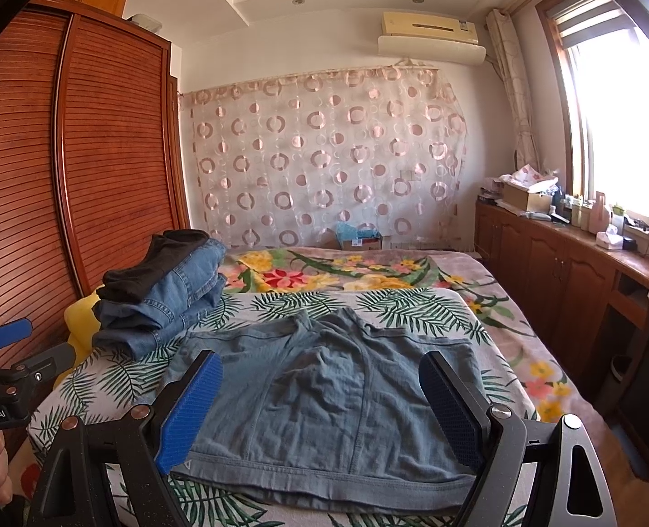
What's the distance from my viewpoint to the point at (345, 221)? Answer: roughly 2.23 m
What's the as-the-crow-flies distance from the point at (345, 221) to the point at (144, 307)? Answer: roughly 1.97 m
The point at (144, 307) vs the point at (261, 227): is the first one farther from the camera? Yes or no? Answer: no
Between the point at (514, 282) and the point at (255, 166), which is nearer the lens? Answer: the point at (514, 282)
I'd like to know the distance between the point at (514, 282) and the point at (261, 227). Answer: roughly 1.97 m
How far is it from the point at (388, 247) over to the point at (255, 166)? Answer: roughly 1.26 m
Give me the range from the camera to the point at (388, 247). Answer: roughly 2.18 m
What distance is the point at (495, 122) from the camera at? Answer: roughly 1.83 m
